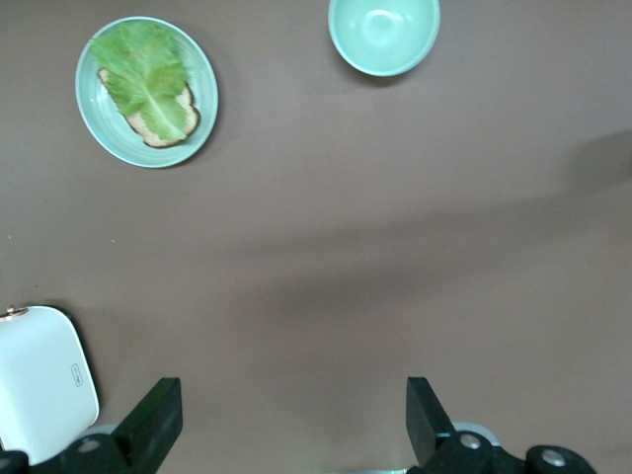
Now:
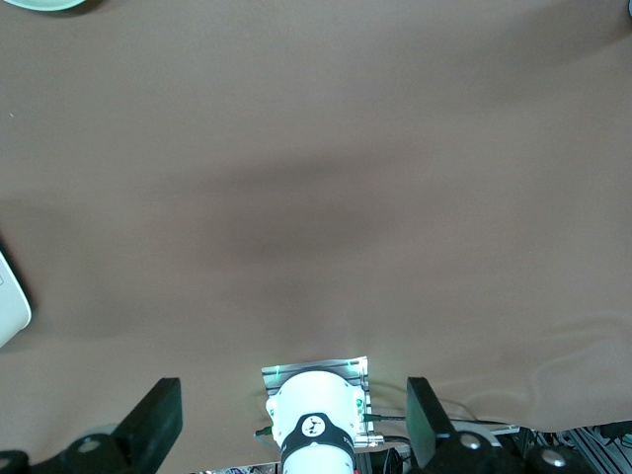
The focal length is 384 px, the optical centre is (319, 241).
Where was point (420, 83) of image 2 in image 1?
[455, 216]
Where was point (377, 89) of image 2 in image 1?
[417, 221]
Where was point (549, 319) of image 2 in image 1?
[604, 439]
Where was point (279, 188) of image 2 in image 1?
[330, 303]
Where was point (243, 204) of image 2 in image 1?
[296, 317]
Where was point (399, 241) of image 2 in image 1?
[441, 354]
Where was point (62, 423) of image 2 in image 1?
out of view
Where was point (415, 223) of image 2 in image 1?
[455, 337]
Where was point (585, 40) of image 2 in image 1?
[601, 180]
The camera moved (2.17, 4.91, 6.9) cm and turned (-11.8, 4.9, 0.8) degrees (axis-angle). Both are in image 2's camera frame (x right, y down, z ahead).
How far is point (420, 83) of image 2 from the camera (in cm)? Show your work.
In image 1: (455, 216)
Lens distortion: small
With the camera's turn undone = (455, 216) rotated by (11.8, -4.9, -0.8) degrees = (422, 134)
Shift in y = 134 - 83 = 51 px
Pixels from centre = 134 - 241 = -107 px
Depth = (focal length · move down - pixels from centre · move ahead) / shift = (384 · 4.91 - (-107) · 6.9) / 51 = (1885.44 - (-738.3)) / 51 = 2623.74 / 51 = 51.4 cm
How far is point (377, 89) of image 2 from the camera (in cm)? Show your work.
In image 1: (417, 221)
Lens distortion: small
With the camera's turn undone = (417, 221) rotated by (11.8, -4.9, -0.8) degrees = (384, 140)
Shift in y = 140 - 89 = 51 px
Pixels from centre = 140 - 241 = -101 px
Depth = (focal length · move down - pixels from centre · move ahead) / shift = (384 · 4.91 - (-101) · 6.9) / 51 = (1885.44 - (-696.9)) / 51 = 2582.34 / 51 = 50.6 cm
